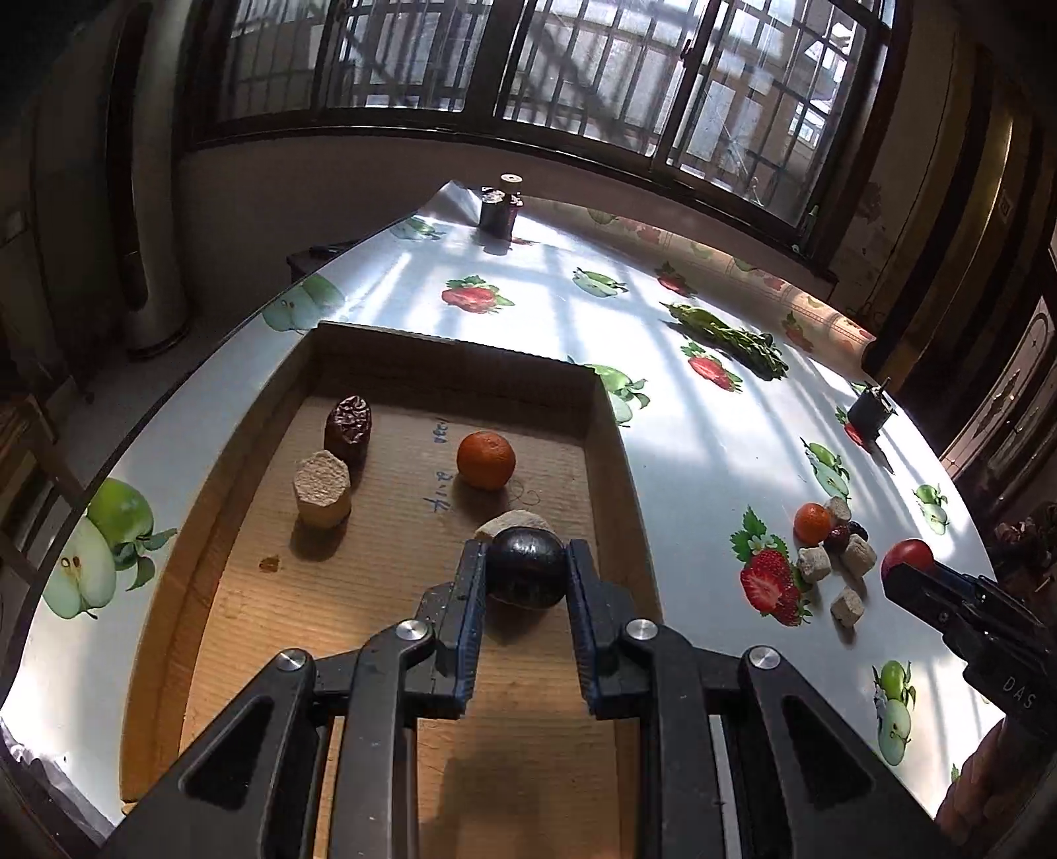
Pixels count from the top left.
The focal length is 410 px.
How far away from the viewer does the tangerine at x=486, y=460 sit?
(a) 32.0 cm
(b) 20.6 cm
b
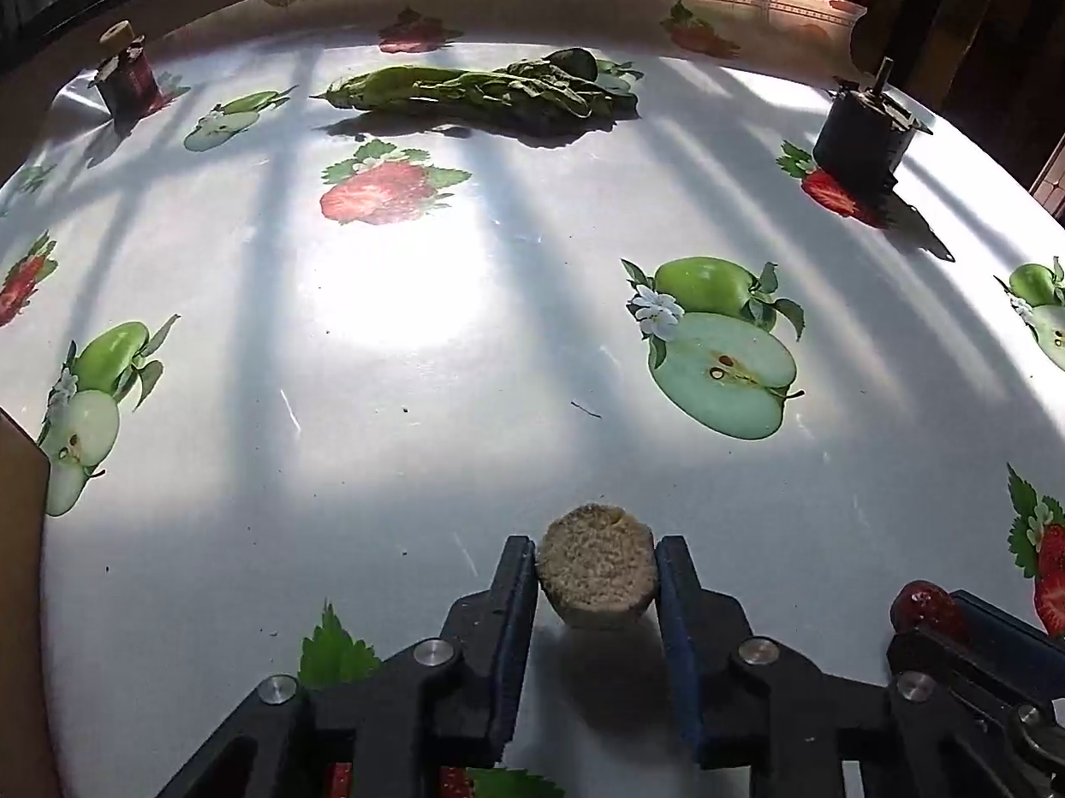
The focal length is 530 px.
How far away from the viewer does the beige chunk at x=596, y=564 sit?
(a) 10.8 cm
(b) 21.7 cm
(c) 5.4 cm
a
